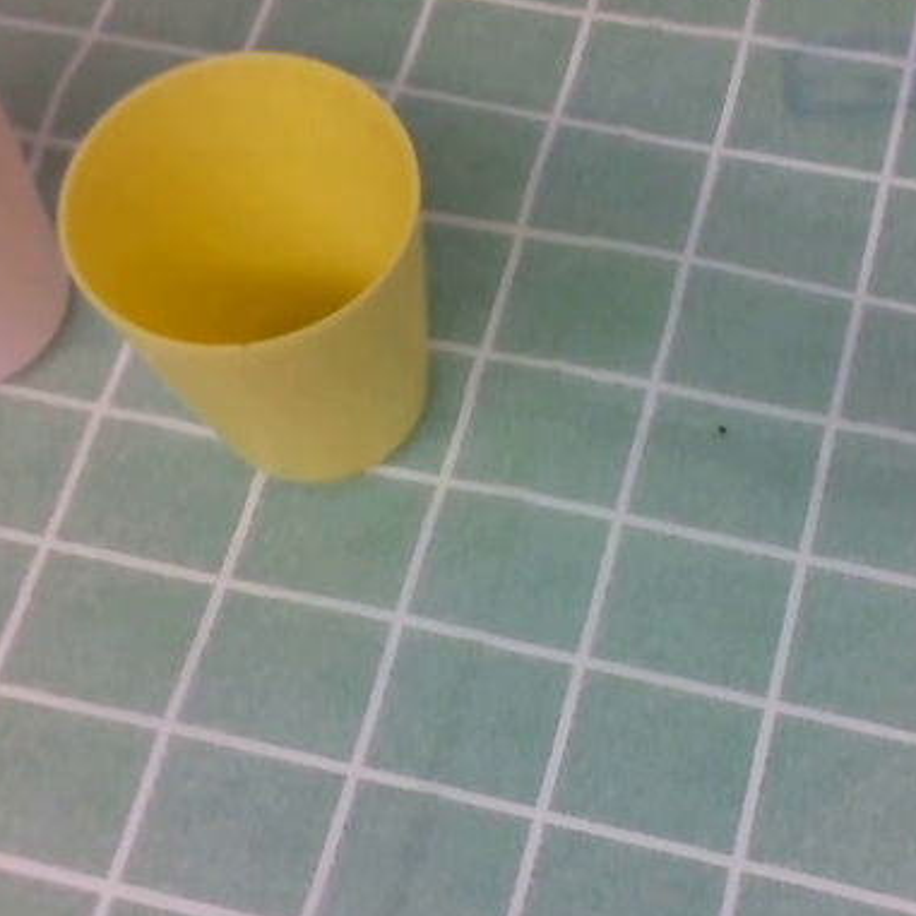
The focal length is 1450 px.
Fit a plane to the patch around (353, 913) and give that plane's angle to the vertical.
90°
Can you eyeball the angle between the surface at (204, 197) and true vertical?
7°
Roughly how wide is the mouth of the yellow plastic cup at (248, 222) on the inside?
7.2 centimetres
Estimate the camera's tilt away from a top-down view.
27°
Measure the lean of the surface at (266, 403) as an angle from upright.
7°
